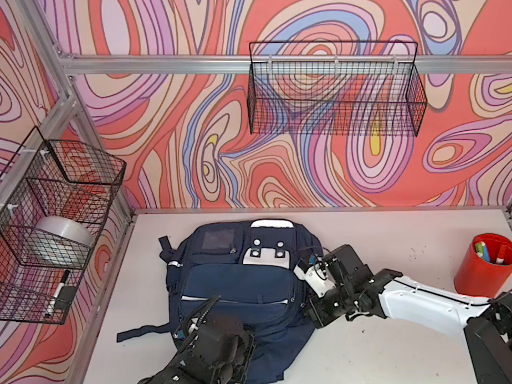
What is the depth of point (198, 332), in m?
0.61
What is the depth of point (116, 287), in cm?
106.2
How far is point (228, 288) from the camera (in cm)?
94.3
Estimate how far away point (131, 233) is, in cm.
118.2
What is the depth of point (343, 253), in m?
0.76
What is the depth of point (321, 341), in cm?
97.4
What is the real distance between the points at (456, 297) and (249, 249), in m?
0.55
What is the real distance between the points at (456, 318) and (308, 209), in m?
0.78
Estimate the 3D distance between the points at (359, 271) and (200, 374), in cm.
33.3
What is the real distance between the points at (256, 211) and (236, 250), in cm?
30.1
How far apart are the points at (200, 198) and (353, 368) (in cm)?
69.1
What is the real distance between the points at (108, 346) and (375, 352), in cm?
62.0
